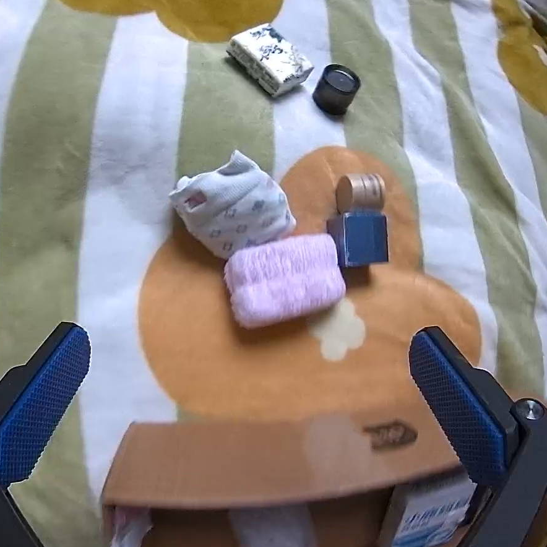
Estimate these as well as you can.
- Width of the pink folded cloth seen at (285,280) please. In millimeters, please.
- It's about 53 mm across.
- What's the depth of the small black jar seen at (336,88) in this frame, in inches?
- That's 11.9 in.
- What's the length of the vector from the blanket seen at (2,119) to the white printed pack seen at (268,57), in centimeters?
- Looks like 21.7 cm.
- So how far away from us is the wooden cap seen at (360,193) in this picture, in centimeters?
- That's 27.6 cm.
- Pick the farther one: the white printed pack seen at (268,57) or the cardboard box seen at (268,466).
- I think the white printed pack.
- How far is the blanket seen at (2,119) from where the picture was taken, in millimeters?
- It's roughly 234 mm from the lens.
